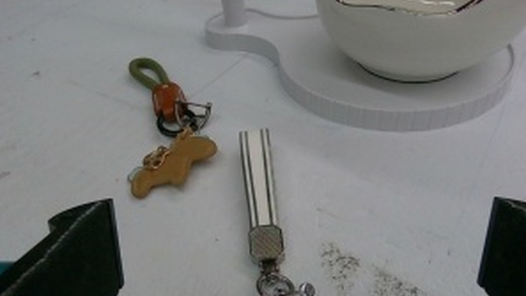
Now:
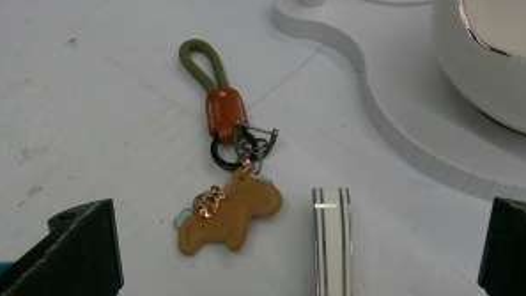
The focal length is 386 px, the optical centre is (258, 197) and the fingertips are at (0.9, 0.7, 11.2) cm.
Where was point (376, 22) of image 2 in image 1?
[287, 30]
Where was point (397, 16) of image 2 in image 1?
[304, 25]
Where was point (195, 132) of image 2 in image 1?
[144, 118]
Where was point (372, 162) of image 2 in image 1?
[290, 118]
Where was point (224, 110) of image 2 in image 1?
[166, 96]
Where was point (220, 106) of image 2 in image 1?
[163, 94]
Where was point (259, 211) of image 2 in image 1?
[198, 157]
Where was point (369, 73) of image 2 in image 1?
[282, 59]
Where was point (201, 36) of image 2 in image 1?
[146, 55]
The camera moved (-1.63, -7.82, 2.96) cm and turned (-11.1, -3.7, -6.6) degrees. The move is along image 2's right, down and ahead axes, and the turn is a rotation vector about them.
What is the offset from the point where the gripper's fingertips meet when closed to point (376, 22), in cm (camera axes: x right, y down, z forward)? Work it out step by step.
In image 1: (287, 30)
Lens distortion: small
Corrected for the turn = (287, 30) rotated by (11.1, 3.7, 6.6) degrees = (343, -63)
Parallax in y = -63 - 22 = -85 px
Pixels from centre = -63 - 197 = -260 px
Depth = (focal length * move down - pixels from centre * move ahead) / parallax = (386 * (-7.82) - (-260) * 2.96) / (-85) = (-3018.52 - (-769.6)) / (-85) = -2248.92 / (-85) = 26.5 cm
Right of the camera = (x - centre x) * depth / focal length = (376 - 258) * 26.5 / 386 = 8.1 cm
Down from the camera = (y - centre y) * depth / focal length = (22 - 197) * 26.5 / 386 = -12.0 cm
From the fingertips = (right, down, depth) - fingertips = (8.1, -12.0, 26.5) - (0.9, 0.7, 11.2) = (7.2, -12.7, 15.3) cm
If I closed now, would that point be between the fingertips? no
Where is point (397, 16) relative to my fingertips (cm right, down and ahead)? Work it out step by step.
In image 1: (304, 25)
Lens distortion: small
Corrected for the turn = (304, 25) rotated by (11.1, 3.7, 6.6) degrees = (363, -68)
Parallax in y = -68 - 16 = -84 px
Pixels from centre = -68 - 197 = -265 px
Depth = (focal length * move down - pixels from centre * move ahead) / parallax = (386 * (-7.82) - (-265) * 2.96) / (-84) = (-3018.52 - (-784.4)) / (-84) = -2234.12 / (-84) = 26.6 cm
Right of the camera = (x - centre x) * depth / focal length = (397 - 258) * 26.6 / 386 = 9.6 cm
Down from the camera = (y - centre y) * depth / focal length = (16 - 197) * 26.6 / 386 = -12.5 cm
From the fingertips = (right, down, depth) - fingertips = (9.6, -12.5, 26.6) - (0.9, 0.7, 11.2) = (8.7, -13.2, 15.4) cm
If I closed now, would that point be between the fingertips? no
